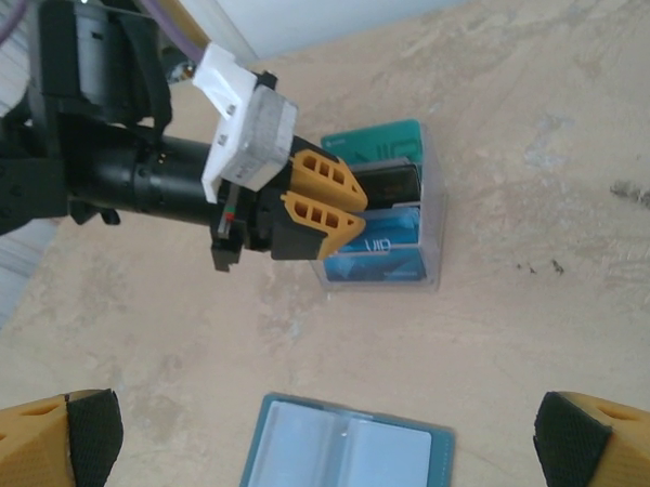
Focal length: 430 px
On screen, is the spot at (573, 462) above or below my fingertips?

Below

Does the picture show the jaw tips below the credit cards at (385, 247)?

Yes

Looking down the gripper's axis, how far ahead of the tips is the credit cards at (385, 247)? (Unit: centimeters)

23.7 centimeters

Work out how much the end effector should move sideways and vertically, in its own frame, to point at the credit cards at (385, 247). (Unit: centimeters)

Right: 4.6 centimeters and down: 7.3 centimeters

